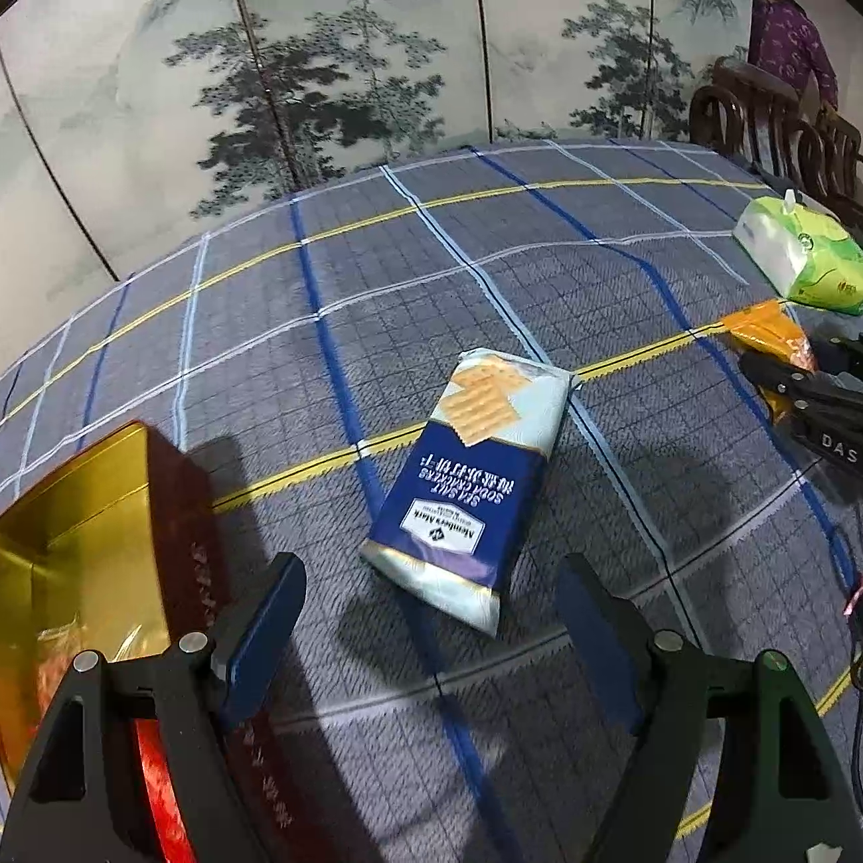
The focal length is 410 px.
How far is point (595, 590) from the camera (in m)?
0.09
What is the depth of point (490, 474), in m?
0.16
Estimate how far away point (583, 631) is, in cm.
8.6
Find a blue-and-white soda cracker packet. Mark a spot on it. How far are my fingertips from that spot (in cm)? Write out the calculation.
Where the fingertips would meet: pixel (429, 558), depth ≈ 13.1 cm
Blue-and-white soda cracker packet: pixel (451, 522), depth ≈ 15.0 cm
Ahead = object depth - fingertip depth = 15.0 - 13.1 = 1.9 cm
Right of the fingertips ≈ 0.8 cm
Down from the fingertips ≈ -0.8 cm
Total distance = sqrt(ahead^2 + right^2 + down^2) = sqrt(1.9^2 + 0.8^2 + (-0.8)^2) = 2.2 cm
